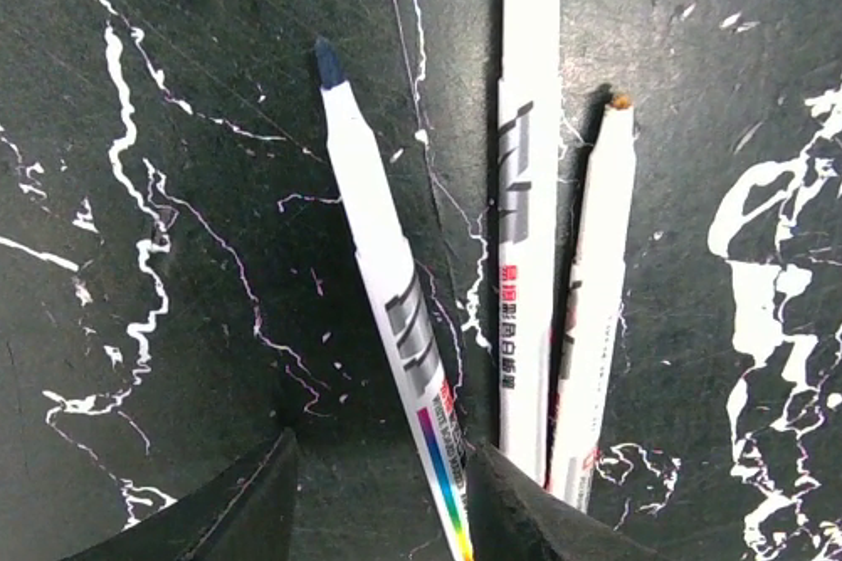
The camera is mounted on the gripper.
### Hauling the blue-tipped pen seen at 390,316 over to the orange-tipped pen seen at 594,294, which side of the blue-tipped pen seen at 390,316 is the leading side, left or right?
right

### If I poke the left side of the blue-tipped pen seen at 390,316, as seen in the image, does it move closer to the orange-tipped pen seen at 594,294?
yes

